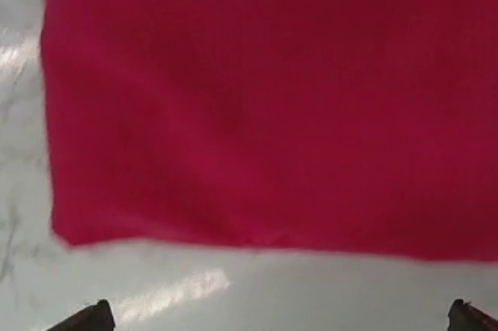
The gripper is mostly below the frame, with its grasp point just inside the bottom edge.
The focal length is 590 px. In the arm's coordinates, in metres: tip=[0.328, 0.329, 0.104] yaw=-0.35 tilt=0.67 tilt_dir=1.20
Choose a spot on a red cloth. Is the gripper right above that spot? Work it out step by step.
Red cloth: pixel (462, 67)
Where the gripper would land: (275, 248)
Gap right in the image ~ 0.062 m
Gap up in the image ~ 0.067 m
Image right, in the arm's axes = (cos(yaw), sin(yaw)) = (cos(-0.35), sin(-0.35)) = (0.939, -0.343)
Image up, in the arm's axes = (-sin(yaw), cos(yaw)) = (0.343, 0.939)
Move = gap right * image right + gap up * image up = 0.062 * (0.939, -0.343) + 0.067 * (0.343, 0.939) = (0.081, 0.042) m
Goal = tip + move = (0.328, 0.329) + (0.081, 0.042) = (0.409, 0.371) m
Distance to move = sqrt(0.081**2 + 0.042**2) = 0.091 m
Lined up (within 0.02 m)? 0.091 >= 0.02, so no
